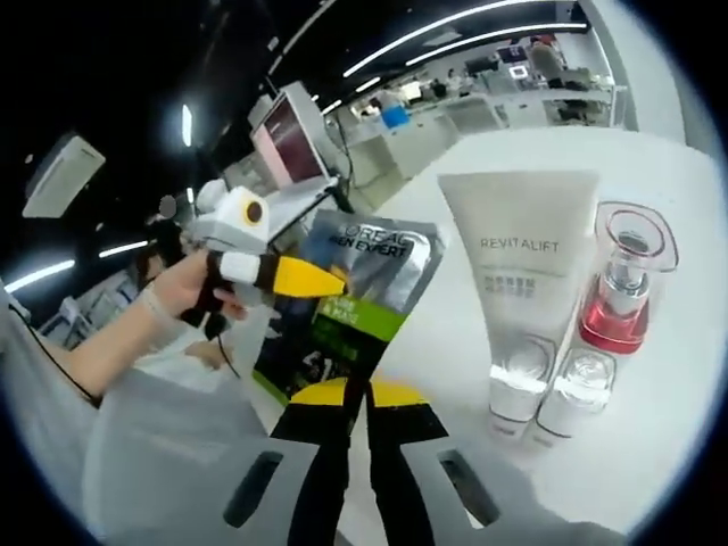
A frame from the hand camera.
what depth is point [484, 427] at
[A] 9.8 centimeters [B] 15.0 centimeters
B
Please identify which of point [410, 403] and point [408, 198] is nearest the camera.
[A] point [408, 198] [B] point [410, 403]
B
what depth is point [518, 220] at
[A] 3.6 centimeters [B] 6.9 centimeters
B
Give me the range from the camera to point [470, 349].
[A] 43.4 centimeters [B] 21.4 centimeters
B
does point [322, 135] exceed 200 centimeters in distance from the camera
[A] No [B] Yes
B
